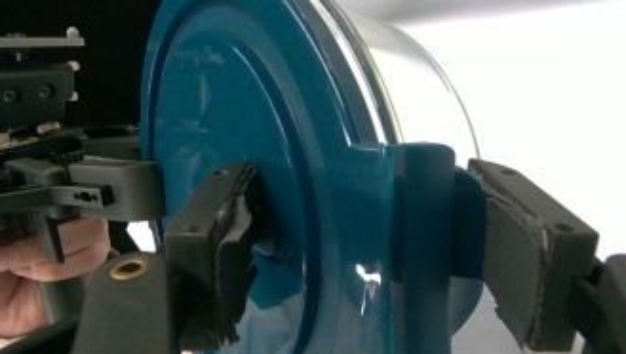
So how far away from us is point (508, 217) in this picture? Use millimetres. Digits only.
74

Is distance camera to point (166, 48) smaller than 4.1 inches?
No.

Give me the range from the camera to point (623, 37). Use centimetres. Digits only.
15.6

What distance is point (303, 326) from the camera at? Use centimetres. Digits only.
8.9

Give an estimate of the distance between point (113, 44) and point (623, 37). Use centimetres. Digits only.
120.1

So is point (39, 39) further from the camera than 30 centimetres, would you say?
No.

